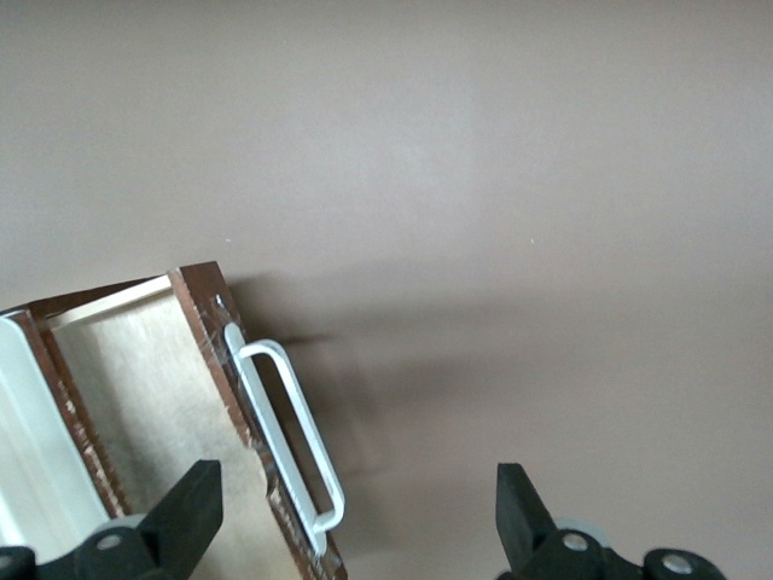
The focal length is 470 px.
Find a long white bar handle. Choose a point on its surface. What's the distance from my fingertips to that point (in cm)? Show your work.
Where the fingertips would meet: pixel (355, 446), depth ≈ 16.3 cm
Long white bar handle: pixel (315, 522), depth ≈ 34.3 cm
Ahead = object depth − fingertip depth = 34.3 − 16.3 = 18.0 cm
Right of the fingertips ≈ -4.2 cm
Down from the fingertips ≈ 11.4 cm
Distance = √(ahead² + right² + down²) = √(18.0² + (-4.2)² + 11.4²) = 21.7 cm
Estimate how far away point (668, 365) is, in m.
0.538
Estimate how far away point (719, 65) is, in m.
0.480
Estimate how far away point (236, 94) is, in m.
0.485
